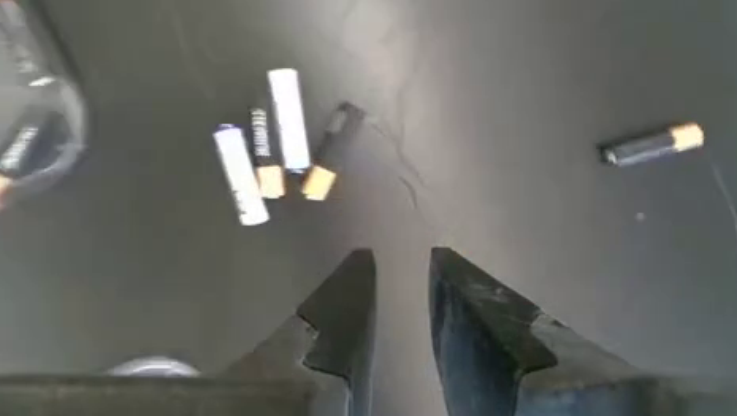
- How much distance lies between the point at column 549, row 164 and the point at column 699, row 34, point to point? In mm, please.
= 100
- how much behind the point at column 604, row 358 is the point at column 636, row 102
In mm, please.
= 195
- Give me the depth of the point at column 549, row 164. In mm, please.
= 258
